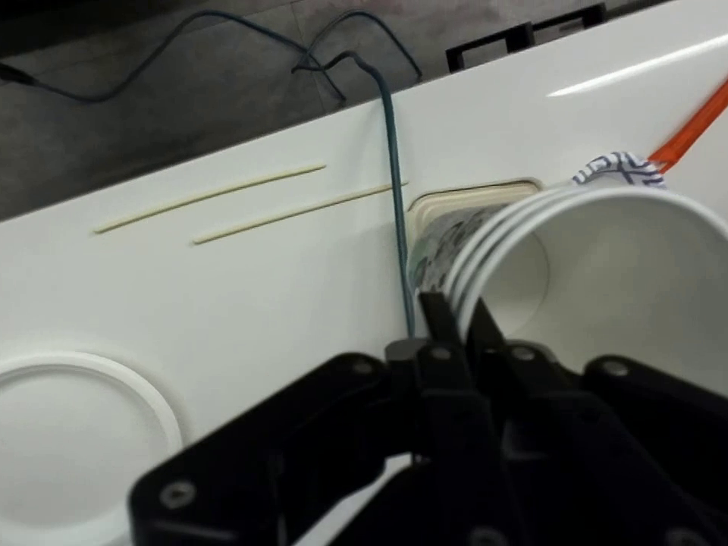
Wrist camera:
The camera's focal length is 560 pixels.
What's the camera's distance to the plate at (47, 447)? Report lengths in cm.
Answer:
52.4 centimeters
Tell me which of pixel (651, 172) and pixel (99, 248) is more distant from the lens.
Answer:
pixel (651, 172)
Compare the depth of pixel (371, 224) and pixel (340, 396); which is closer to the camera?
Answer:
pixel (340, 396)
